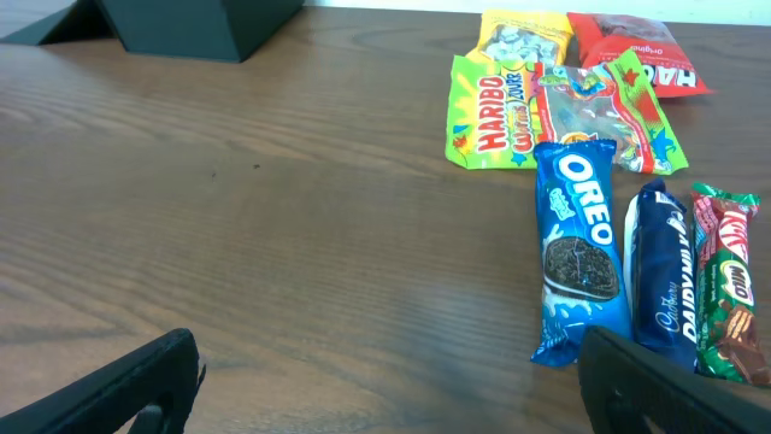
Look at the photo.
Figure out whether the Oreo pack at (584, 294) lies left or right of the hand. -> right
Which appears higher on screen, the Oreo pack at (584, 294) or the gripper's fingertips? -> the Oreo pack at (584, 294)
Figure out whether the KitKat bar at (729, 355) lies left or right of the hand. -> right
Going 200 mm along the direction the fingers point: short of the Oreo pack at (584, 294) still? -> no
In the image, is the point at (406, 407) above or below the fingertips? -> below
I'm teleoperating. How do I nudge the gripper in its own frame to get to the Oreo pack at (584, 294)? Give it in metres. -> 0.102 to the right, 0.047 down, 0.091 forward
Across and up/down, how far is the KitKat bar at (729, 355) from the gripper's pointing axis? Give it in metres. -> 0.178 to the right, 0.077 down
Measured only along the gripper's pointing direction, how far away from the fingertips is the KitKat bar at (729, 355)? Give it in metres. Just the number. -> 0.081
